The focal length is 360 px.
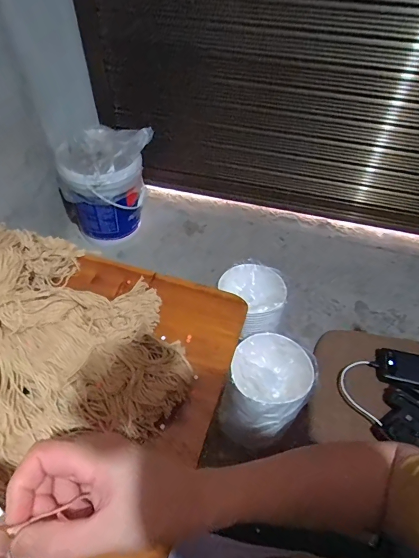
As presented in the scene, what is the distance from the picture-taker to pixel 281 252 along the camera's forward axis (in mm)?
1664

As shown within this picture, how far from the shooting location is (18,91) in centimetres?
123.6

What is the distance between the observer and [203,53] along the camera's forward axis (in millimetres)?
1420

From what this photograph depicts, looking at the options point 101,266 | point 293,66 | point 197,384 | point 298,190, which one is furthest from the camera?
point 298,190

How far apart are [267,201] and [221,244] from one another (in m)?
0.32

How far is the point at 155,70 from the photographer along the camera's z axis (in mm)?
1527

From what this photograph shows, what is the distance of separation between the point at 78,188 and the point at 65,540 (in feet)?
4.10

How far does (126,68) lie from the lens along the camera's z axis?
5.109 feet

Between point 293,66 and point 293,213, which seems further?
point 293,213

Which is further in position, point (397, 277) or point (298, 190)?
point (298, 190)

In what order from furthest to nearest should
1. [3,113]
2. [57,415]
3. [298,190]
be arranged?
1. [298,190]
2. [3,113]
3. [57,415]

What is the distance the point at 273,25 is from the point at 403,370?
126.3cm

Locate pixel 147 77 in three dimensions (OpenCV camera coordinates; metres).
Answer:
(-0.275, -0.890, 1.588)

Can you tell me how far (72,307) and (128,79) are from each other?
1.51m

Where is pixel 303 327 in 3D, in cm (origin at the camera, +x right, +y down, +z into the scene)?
(35.9, 18.5, 137.2)

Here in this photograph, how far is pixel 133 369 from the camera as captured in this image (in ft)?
1.25

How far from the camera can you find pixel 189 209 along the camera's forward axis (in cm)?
179.1

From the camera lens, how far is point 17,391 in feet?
1.23

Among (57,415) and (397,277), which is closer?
(57,415)

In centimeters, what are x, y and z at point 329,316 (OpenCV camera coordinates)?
(45.4, 14.3, 136.0)

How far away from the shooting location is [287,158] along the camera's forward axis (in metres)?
1.58

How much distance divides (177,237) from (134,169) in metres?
0.40

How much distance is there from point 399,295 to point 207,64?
122.0 cm
